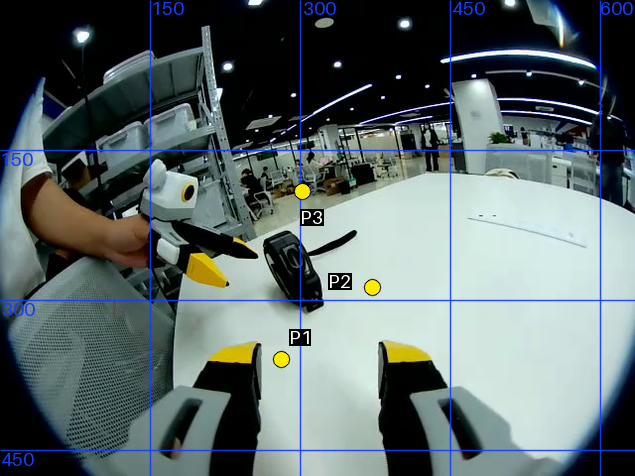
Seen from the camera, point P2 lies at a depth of 26 centimeters.
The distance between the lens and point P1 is 18 centimeters.
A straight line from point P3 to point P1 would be 547 centimeters long.
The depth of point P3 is 542 centimeters.
